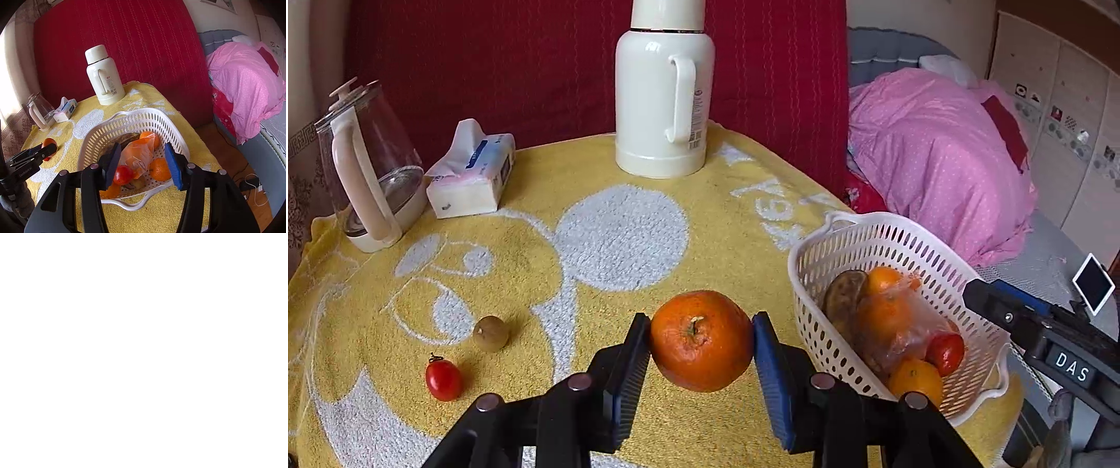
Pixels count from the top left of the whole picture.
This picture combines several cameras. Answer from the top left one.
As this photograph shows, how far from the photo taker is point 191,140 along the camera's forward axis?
22.0cm

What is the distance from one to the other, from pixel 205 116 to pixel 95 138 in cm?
119.0

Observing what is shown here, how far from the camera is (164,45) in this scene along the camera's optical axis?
0.806m

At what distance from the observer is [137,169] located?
137 mm

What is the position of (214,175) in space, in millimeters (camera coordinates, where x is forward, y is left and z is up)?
(66, -59, -47)

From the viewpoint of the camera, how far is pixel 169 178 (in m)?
0.146

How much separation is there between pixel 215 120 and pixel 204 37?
1.022 meters

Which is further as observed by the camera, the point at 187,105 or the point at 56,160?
the point at 187,105

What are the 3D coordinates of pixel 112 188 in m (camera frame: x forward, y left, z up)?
(0.123, 0.040, -0.096)

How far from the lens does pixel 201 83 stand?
3.082 feet

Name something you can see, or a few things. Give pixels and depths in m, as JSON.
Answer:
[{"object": "red tomato", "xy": [122, 175], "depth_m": 0.126}, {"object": "white basket", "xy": [125, 120], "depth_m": 0.228}]

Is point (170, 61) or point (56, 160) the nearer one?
point (56, 160)

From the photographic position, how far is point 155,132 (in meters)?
0.228

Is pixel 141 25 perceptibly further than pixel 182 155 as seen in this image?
Yes

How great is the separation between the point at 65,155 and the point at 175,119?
34.0cm

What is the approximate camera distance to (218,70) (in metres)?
0.870

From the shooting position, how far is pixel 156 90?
46.2cm

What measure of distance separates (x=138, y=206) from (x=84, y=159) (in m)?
0.126
